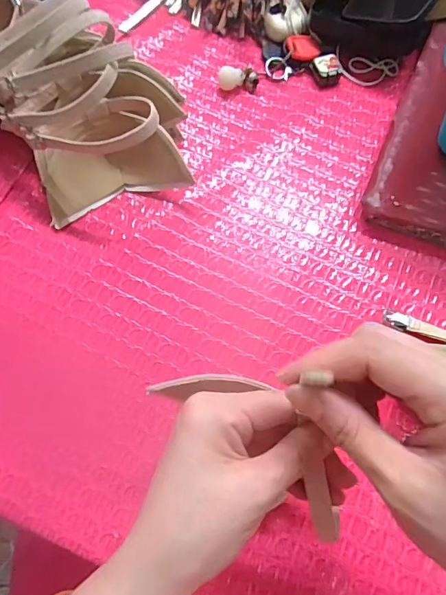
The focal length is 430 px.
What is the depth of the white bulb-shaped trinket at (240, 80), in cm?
41.1
